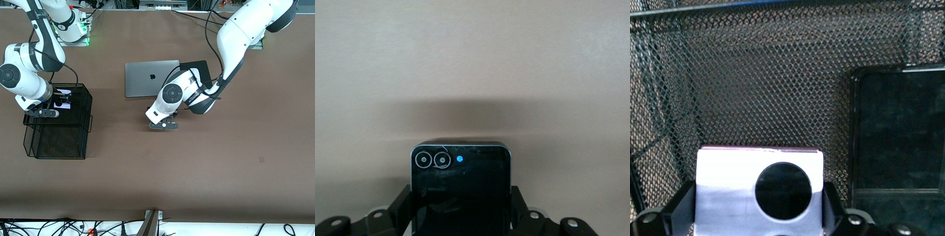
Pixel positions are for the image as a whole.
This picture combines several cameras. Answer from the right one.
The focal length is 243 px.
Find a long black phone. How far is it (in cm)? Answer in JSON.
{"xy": [913, 139], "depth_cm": 14.6}
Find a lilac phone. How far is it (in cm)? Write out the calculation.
Position in the image: (759, 199)
Edge pixels: (696, 199), (821, 199)
Size in pixels = 821 − 696 = 125 px
True size ≈ 7.1 cm
Depth = focal length × true size / size in pixels = 243 × 7.1 / 125 = 13.8 cm
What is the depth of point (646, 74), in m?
0.18
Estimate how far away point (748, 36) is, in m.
0.26
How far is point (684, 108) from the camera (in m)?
0.26
